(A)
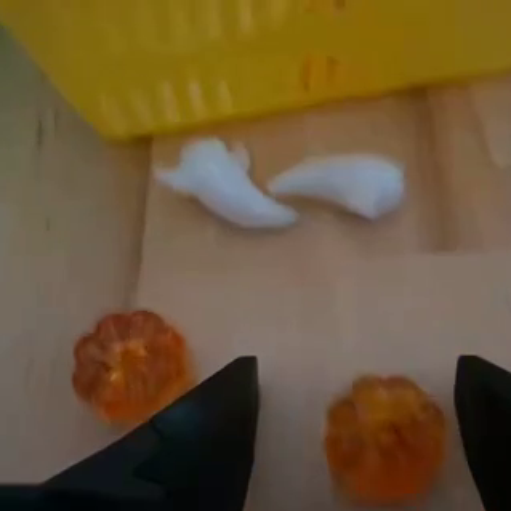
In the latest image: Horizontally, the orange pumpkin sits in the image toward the right.
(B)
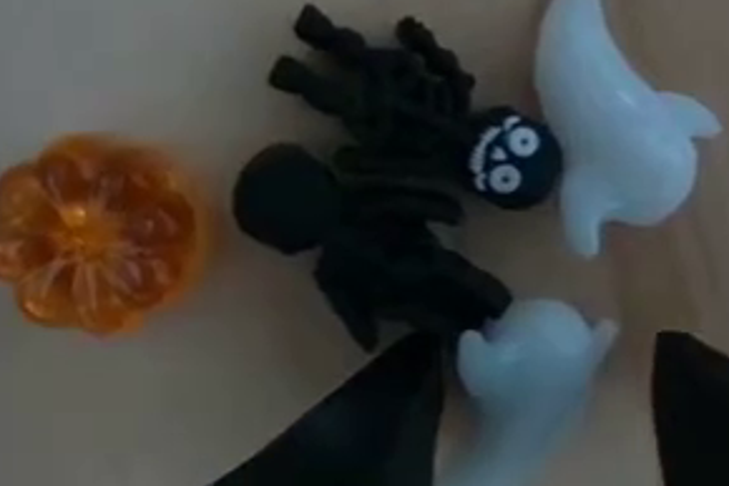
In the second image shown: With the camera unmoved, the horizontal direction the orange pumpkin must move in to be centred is right.
